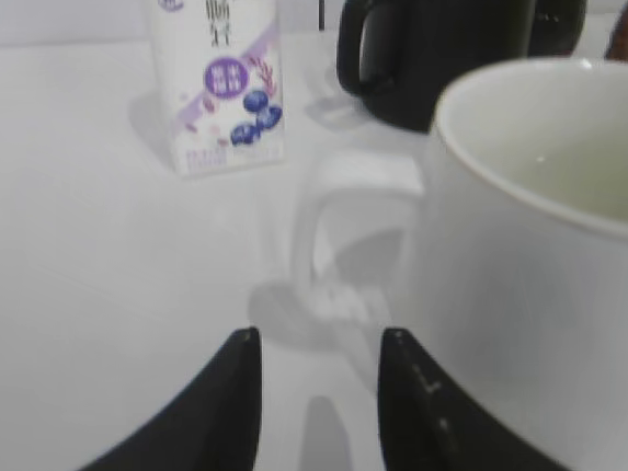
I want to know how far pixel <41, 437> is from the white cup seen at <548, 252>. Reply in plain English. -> Straight-line distance, pixel <41, 437> to the white cup seen at <548, 252>: 13.9 cm.
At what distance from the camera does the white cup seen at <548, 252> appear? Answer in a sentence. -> The camera's distance to the white cup seen at <548, 252> comes out to 9.7 cm.
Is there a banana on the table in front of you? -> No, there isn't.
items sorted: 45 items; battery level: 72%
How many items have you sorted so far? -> 45 items
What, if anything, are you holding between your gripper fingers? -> There is nothing held between my gripper fingers.
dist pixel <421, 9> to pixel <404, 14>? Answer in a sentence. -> The estimated distance from pixel <404, 14> to pixel <421, 9> is 0.8 cm.
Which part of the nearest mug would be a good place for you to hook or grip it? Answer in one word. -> Handle
